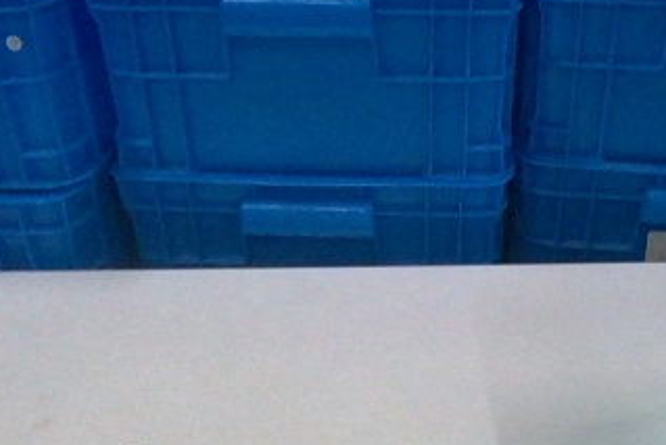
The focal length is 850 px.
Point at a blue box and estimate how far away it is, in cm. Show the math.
Position in the image: (255, 63)
Edge pixels: (102, 29), (515, 35)
Size in the image = √((515 − 102)² + (35 − 29)²) = 413 px
Physical size ≈ 29.1 cm
Distance = focal length × physical size / size in the image = 850 × 29.1 / 413 = 59.9 cm
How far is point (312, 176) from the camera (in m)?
0.656
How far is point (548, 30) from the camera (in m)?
0.637
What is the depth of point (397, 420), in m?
0.493
